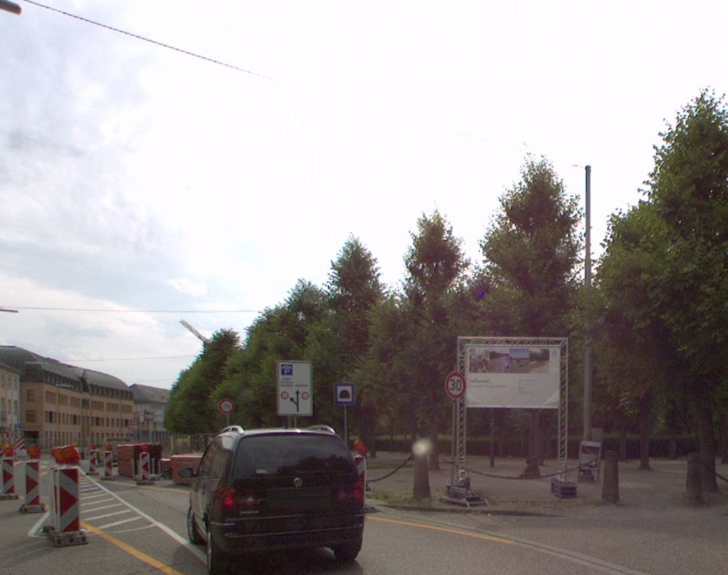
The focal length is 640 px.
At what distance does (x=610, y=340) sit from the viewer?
14.8 metres

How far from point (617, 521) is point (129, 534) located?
861cm

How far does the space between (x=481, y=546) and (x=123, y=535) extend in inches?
261

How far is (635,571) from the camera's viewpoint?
6.18m

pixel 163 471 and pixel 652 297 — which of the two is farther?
pixel 163 471

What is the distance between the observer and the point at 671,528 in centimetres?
913

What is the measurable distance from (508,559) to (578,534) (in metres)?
2.13

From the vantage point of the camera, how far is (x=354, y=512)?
726 centimetres

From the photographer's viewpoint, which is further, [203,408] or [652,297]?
[203,408]

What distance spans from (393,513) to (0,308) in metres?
32.8

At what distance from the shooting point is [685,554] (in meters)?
6.95

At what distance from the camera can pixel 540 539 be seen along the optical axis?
8.59 m

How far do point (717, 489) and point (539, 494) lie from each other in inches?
179

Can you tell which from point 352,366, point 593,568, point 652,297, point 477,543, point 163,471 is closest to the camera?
point 593,568

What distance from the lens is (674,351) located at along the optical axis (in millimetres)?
14239

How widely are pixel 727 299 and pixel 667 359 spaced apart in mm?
2343

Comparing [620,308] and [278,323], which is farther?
[278,323]

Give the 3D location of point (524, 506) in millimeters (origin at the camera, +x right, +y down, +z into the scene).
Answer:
(3262, 4368, 12484)

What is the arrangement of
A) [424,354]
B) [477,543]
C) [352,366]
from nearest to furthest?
[477,543] < [424,354] < [352,366]

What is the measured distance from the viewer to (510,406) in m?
15.3

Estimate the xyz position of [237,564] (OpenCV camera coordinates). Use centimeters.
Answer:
(-136, 295, 709)

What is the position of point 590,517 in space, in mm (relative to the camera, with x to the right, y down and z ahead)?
(4235, 4185, 11135)

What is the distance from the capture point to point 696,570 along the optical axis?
5.98m
